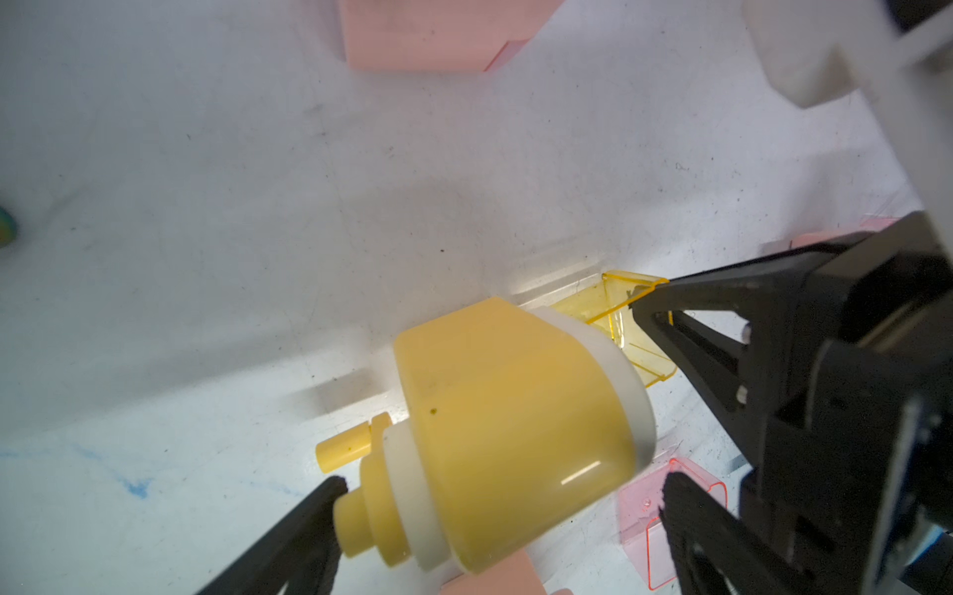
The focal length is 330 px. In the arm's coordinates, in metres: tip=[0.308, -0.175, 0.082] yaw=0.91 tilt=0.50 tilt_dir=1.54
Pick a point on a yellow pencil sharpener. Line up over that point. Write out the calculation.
Yellow pencil sharpener: pixel (515, 412)
Going straight down, the gripper lands at: (488, 486)
Error right in the image: about 0.003 m
Error up in the image: about 0.026 m
Image right, in the arm's axes = (cos(yaw), sin(yaw)) = (cos(0.91), sin(0.91)) = (0.614, 0.790)
Image up, in the arm's axes = (-sin(yaw), cos(yaw)) = (-0.790, 0.614)
Move = error right * image right + error up * image up = 0.003 * (0.614, 0.790) + 0.026 * (-0.790, 0.614) = (-0.019, 0.018) m
Target = tip + move = (0.308, -0.175) + (-0.019, 0.018) = (0.289, -0.157) m
Length of the move = sqrt((-0.019)^2 + 0.018^2) = 0.026 m
Already lined up (within 0.02 m)? 0.026 >= 0.02, so no
